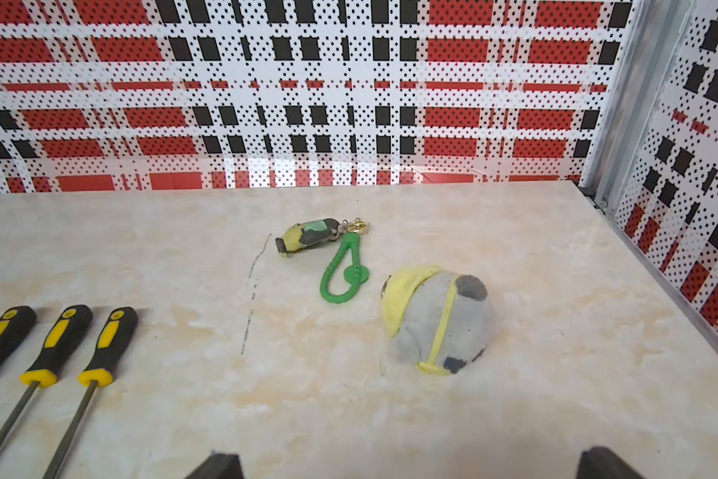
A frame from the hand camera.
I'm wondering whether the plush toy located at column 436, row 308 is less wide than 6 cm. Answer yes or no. no
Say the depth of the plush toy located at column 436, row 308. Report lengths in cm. approximately 22.2 cm
